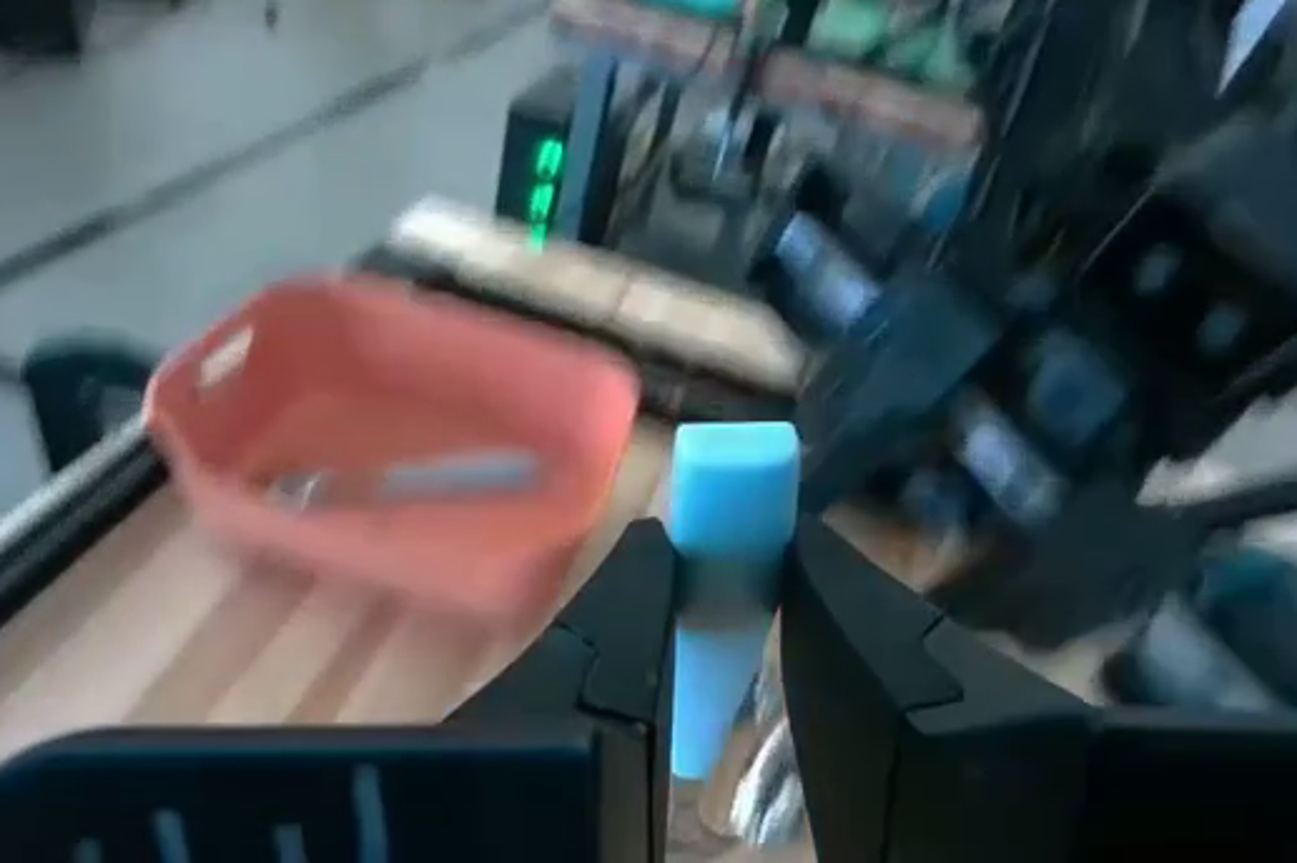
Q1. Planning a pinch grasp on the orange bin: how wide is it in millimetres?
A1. roughly 204 mm

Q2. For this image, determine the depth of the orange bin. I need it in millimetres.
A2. roughly 462 mm

